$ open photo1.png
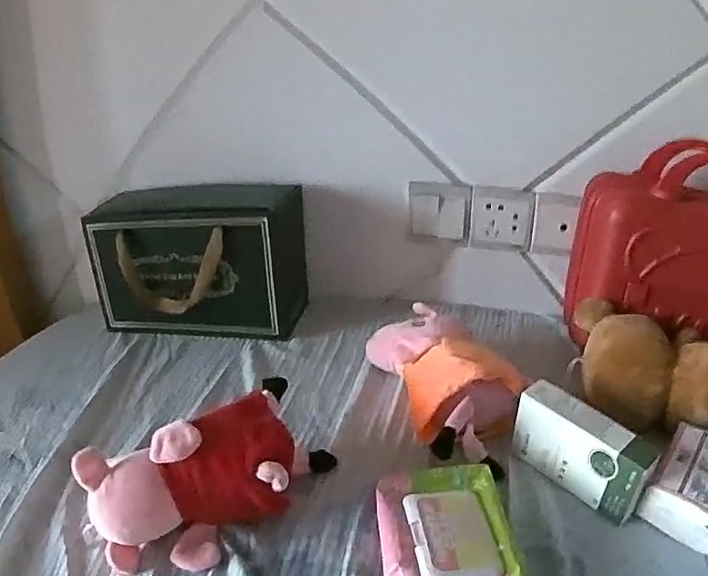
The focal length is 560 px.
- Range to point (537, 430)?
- Approx. 48.5 centimetres
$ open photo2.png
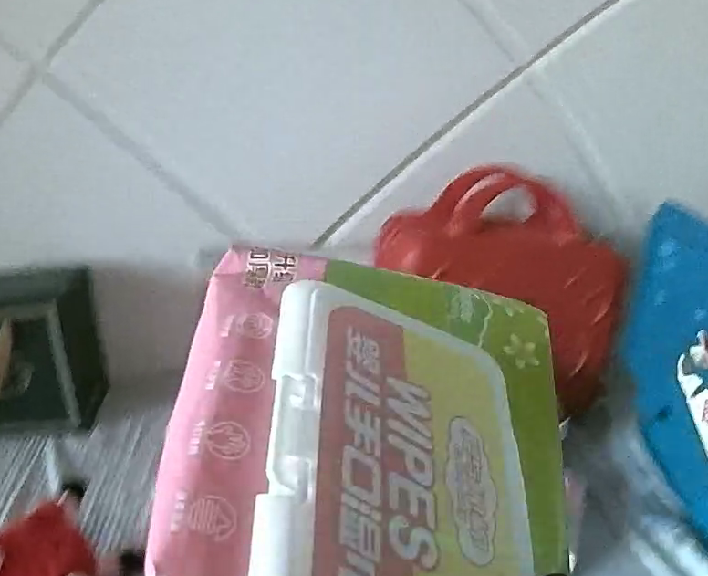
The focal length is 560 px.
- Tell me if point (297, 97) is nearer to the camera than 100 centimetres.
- Yes
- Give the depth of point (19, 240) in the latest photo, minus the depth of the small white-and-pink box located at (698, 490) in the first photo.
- 22.2 centimetres
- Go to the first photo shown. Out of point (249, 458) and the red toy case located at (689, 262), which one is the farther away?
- The red toy case located at (689, 262)
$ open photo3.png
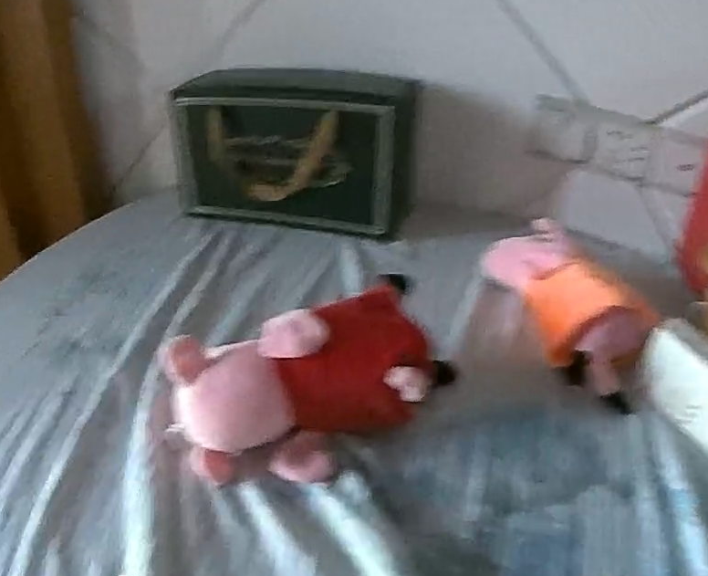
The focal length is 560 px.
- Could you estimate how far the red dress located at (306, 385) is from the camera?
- Approx. 36.3 centimetres
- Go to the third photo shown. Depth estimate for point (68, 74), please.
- Approx. 66.3 centimetres
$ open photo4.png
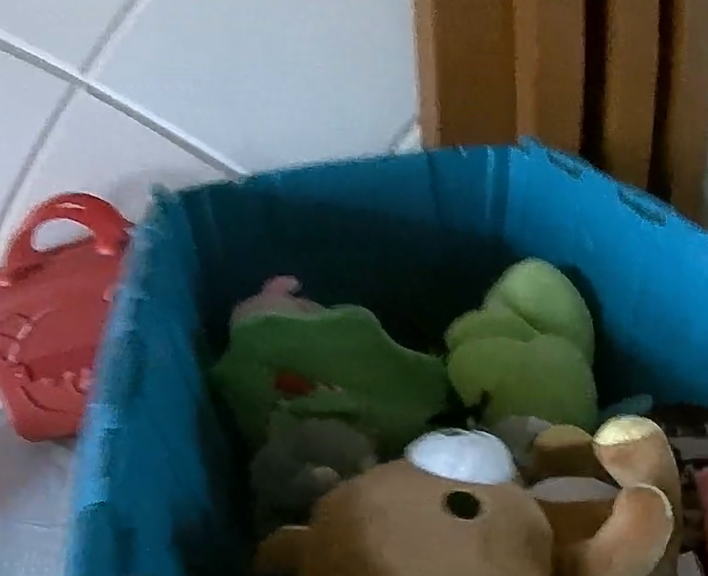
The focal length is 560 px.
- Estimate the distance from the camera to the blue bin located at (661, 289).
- Approx. 39.0 centimetres
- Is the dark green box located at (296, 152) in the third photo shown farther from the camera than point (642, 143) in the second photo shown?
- No
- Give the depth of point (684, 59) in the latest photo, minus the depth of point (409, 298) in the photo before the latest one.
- 12.4 centimetres
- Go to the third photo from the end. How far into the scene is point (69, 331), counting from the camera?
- Approx. 57.1 centimetres
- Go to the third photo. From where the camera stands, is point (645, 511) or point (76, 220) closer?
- Point (645, 511)
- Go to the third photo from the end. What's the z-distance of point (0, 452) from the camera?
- Approx. 55.7 centimetres
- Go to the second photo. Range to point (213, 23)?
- Approx. 58.2 centimetres
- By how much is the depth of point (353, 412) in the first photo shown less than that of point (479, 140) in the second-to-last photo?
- 9.1 centimetres
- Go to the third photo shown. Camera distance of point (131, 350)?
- Approx. 49.1 centimetres
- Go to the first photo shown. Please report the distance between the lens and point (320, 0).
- Approx. 61.9 centimetres
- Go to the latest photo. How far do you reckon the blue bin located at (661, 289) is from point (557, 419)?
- Approx. 14.2 centimetres
